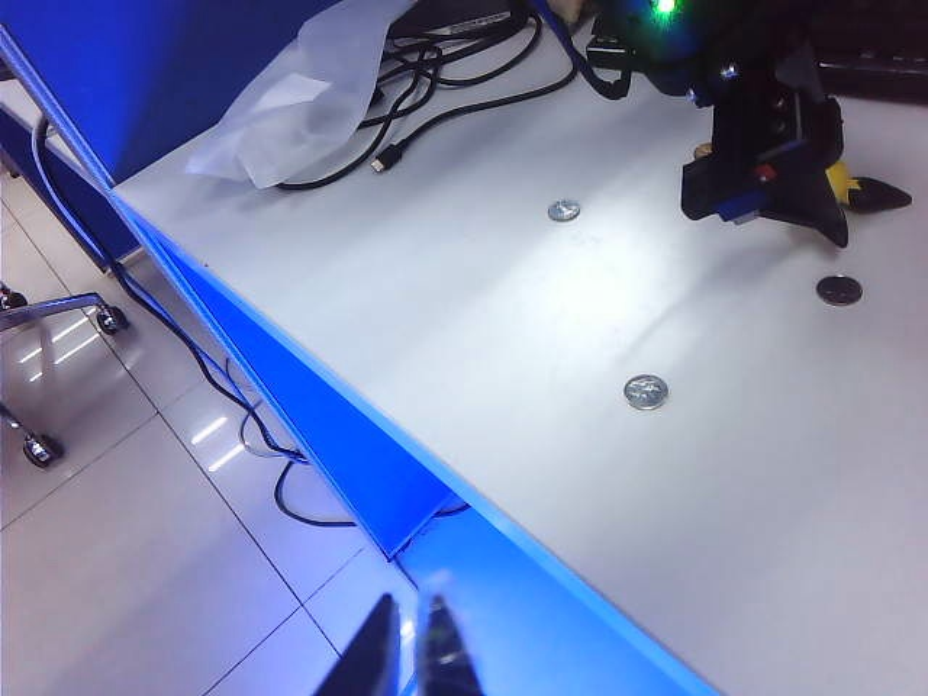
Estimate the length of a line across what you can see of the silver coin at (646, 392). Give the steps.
Real size ≈ 1.9 cm
Opposite edges: (624, 392), (669, 392)
Size in the image = 669 - 624 = 45 px
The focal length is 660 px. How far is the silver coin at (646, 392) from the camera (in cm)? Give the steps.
Depth = focal length * real size / size in the image = 660 * 1.9 / 45 = 27.9 cm
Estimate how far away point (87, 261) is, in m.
1.95
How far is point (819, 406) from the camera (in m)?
0.27
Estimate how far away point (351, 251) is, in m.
0.41
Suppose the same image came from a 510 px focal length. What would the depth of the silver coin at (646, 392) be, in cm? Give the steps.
Depth = focal length * real size / size in the image = 510 * 1.9 / 45 = 21.5 cm
